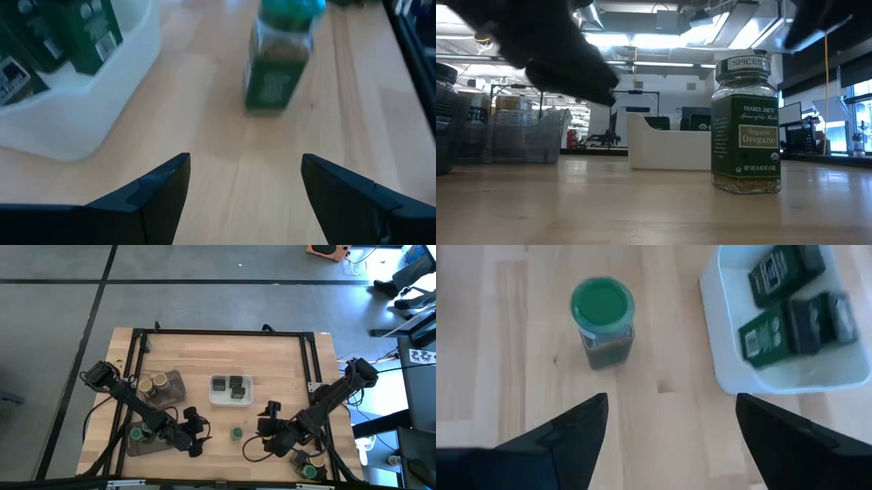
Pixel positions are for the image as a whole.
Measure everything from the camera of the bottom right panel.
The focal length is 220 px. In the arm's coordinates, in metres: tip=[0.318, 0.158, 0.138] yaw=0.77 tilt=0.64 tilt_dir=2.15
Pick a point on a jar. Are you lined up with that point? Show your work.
Jar: at (603, 323)
Where the gripper would land if lowered straight down: (644, 418)
Gap right in the image ≈ -0.040 m
Gap up in the image ≈ 0.057 m
Image right, in the arm's axes = (cos(yaw), sin(yaw)) = (cos(0.77), sin(0.77)) = (0.718, 0.696)
Image up, in the arm's axes = (-sin(yaw), cos(yaw)) = (-0.696, 0.718)
Move = gap right * image right + gap up * image up = -0.040 * (0.718, 0.696) + 0.057 * (-0.696, 0.718) = (-0.068, 0.013) m
Goal = tip + move = (0.318, 0.158) + (-0.068, 0.013) = (0.250, 0.171) m
Length of the move = sqrt((-0.068)^2 + 0.013^2) = 0.069 m
Lined up (within 0.02 m)? 0.069 >= 0.02, so no
